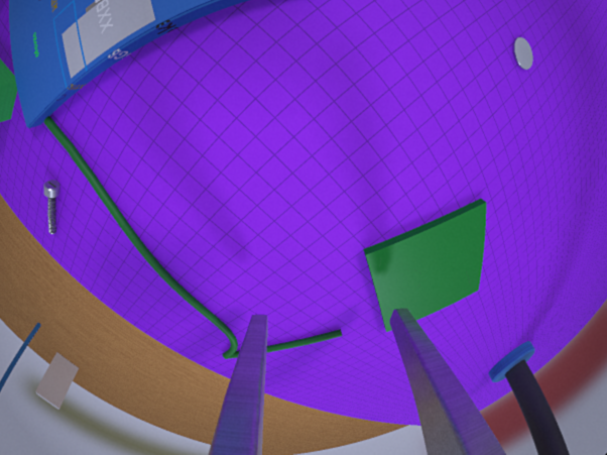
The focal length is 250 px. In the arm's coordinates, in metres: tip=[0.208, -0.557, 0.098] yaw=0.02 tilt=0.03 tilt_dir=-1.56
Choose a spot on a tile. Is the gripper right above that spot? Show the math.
Tile: at (430, 263)
Where the gripper would land: (326, 286)
Offset right in the image ≈ 0.059 m
Offset up in the image ≈ 0.018 m
Image right, in the arm's axes = (cos(yaw), sin(yaw)) = (cos(0.02), sin(0.02)) = (1.000, 0.020)
Image up, in the arm's axes = (-sin(yaw), cos(yaw)) = (-0.020, 1.000)
Move = offset right × image right + offset up × image up = 0.059 × (1.000, 0.020) + 0.018 × (-0.020, 1.000) = (0.059, 0.019) m
Goal = tip + move = (0.208, -0.557) + (0.059, 0.019) = (0.267, -0.538) m
Length of the move = √(0.059² + 0.019²) = 0.062 m
Lined up (within 0.02 m)? 0.062 ≥ 0.02, so no
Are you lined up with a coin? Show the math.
Coin: at (519, 57)
Where the gripper would land: (326, 286)
Offset right in the image ≈ 0.101 m
Offset up in the image ≈ 0.144 m
Image right, in the arm's axes = (cos(yaw), sin(yaw)) = (cos(0.02), sin(0.02)) = (1.000, 0.020)
Image up, in the arm's axes = (-sin(yaw), cos(yaw)) = (-0.020, 1.000)
Move = offset right × image right + offset up × image up = 0.101 × (1.000, 0.020) + 0.144 × (-0.020, 1.000) = (0.098, 0.146) m
Goal = tip + move = (0.208, -0.557) + (0.098, 0.146) = (0.306, -0.411) m
Length of the move = √(0.098² + 0.146²) = 0.176 m
Lined up (within 0.02 m)? 0.176 ≥ 0.02, so no
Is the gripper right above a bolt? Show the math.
Bolt: at (51, 192)
Where the gripper would land: (326, 286)
Offset right in the image ≈ -0.160 m
Offset up in the image ≈ 0.063 m
Image right, in the arm's axes = (cos(yaw), sin(yaw)) = (cos(0.02), sin(0.02)) = (1.000, 0.020)
Image up, in the arm's axes = (-sin(yaw), cos(yaw)) = (-0.020, 1.000)
Move = offset right × image right + offset up × image up = -0.160 × (1.000, 0.020) + 0.063 × (-0.020, 1.000) = (-0.161, 0.060) m
Goal = tip + move = (0.208, -0.557) + (-0.161, 0.060) = (0.047, -0.497) m
Length of the move = √((-0.161)² + 0.060²) = 0.172 m
Lined up (within 0.02 m)? 0.172 ≥ 0.02, so no
